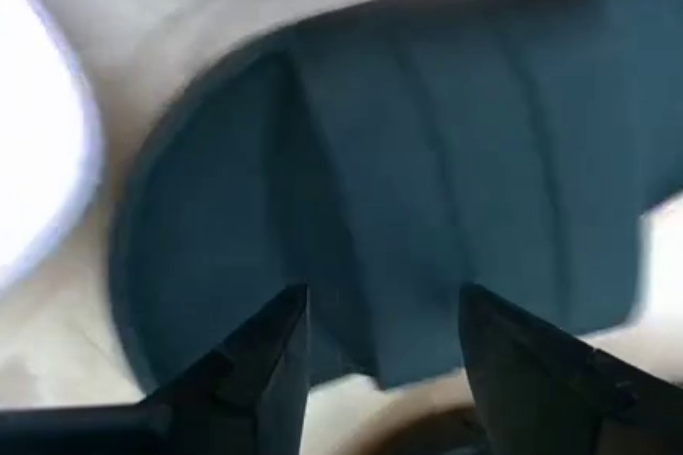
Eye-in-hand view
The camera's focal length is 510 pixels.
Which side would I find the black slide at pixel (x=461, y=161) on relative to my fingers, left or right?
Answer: right
